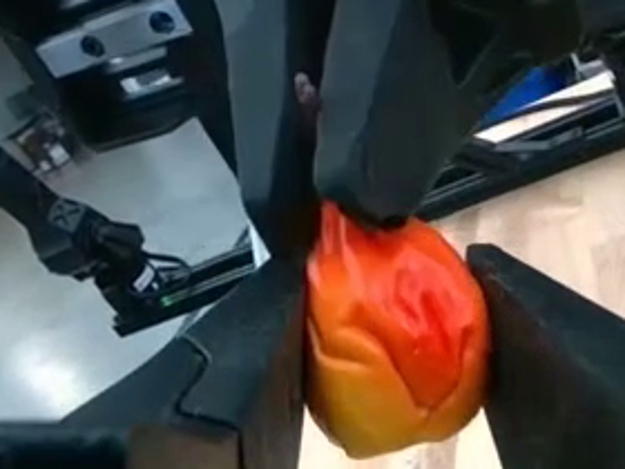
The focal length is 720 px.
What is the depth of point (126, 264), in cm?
84.1
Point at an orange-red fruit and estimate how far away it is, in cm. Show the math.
Location: (398, 331)
Opposite edges: (397, 226), (397, 450)
Size in the image = 450 − 226 = 224 px
Physical size ≈ 2.7 cm
Depth = focal length × physical size ÷ size in the image = 720 × 2.7 ÷ 224 = 8.7 cm
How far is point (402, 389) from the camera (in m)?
0.086
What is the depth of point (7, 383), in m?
3.238
